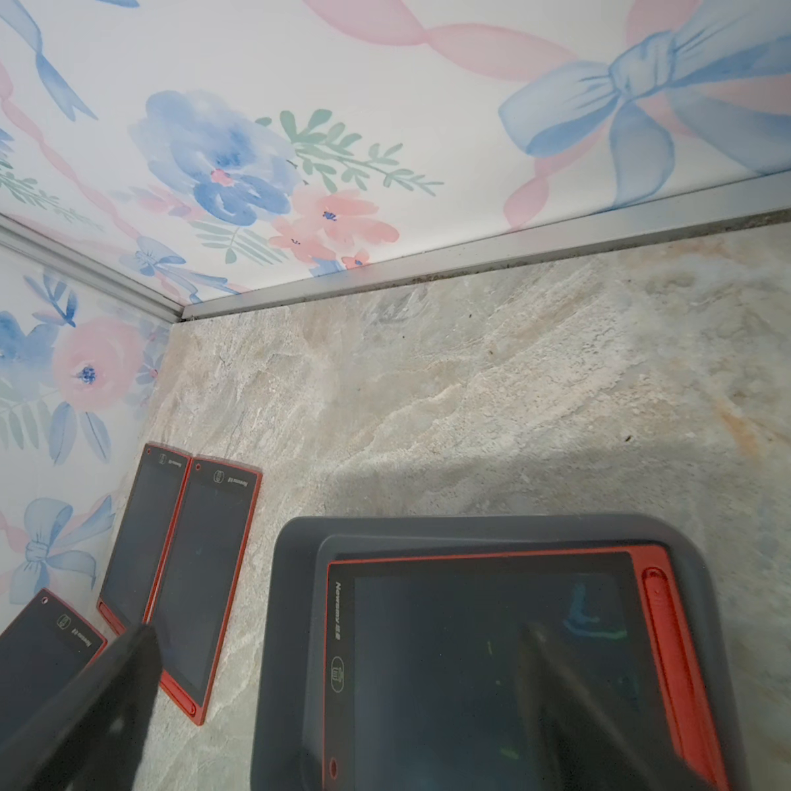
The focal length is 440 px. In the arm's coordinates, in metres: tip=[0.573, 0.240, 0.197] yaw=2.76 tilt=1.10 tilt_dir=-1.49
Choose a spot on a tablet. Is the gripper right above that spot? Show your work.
Tablet: at (428, 619)
Going straight down, the gripper lands at: (595, 641)
Gap right in the image ≈ -0.096 m
Gap up in the image ≈ 0.010 m
Image right, in the arm's axes = (cos(yaw), sin(yaw)) = (cos(2.76), sin(2.76)) = (-0.928, 0.372)
Image up, in the arm's axes = (-sin(yaw), cos(yaw)) = (-0.372, -0.928)
Move = gap right × image right + gap up × image up = -0.096 × (-0.928, 0.372) + 0.010 × (-0.372, -0.928) = (0.085, -0.045) m
Target = tip + move = (0.573, 0.240) + (0.085, -0.045) = (0.658, 0.195) m
Distance to move = √(0.085² + (-0.045)²) = 0.096 m
Lined up (within 0.02 m)? 0.096 ≥ 0.02, so no
